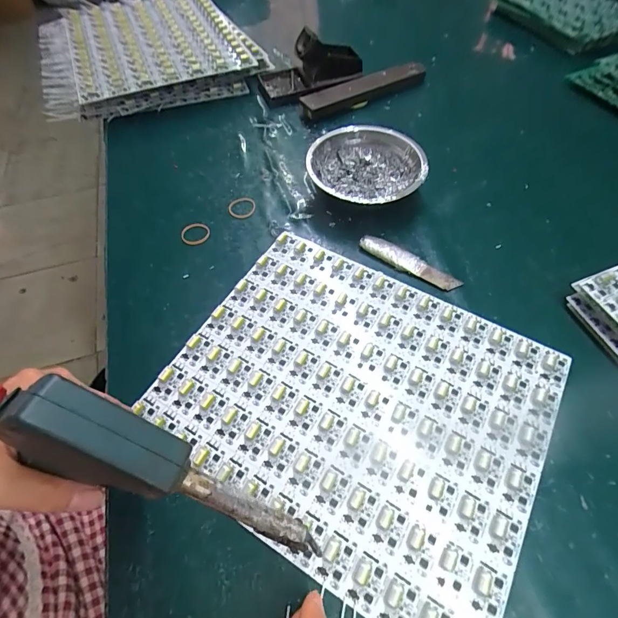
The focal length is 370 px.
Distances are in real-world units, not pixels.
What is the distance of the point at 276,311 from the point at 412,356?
0.13m

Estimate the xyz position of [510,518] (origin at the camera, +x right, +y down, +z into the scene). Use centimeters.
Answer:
(13.9, 14.5, 25.3)

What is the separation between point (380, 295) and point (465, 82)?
0.39m

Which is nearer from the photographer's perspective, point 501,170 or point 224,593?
point 224,593

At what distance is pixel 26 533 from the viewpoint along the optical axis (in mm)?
297

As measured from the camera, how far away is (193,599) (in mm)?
234

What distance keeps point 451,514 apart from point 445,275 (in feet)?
0.68

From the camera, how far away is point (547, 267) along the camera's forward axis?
0.36 m

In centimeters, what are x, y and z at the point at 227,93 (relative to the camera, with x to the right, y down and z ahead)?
(-12.4, -32.8, 55.8)

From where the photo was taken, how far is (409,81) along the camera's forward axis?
20.63 inches

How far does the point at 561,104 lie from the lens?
0.51 metres

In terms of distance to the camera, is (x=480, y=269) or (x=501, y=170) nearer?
(x=480, y=269)

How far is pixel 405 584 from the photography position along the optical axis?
23.5 centimetres

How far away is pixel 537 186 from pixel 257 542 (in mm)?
458

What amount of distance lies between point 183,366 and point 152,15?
740 millimetres

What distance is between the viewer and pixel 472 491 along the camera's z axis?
0.26m

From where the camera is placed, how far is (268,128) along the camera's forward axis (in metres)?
0.50

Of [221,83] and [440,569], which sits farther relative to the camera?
[221,83]

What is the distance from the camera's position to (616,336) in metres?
0.31

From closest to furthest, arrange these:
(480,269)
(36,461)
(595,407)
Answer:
(36,461)
(595,407)
(480,269)

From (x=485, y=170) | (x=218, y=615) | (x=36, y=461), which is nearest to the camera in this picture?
(x=36, y=461)

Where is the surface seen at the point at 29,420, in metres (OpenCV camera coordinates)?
(-0.121, 0.048, 0.159)

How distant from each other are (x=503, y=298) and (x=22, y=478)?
0.38m
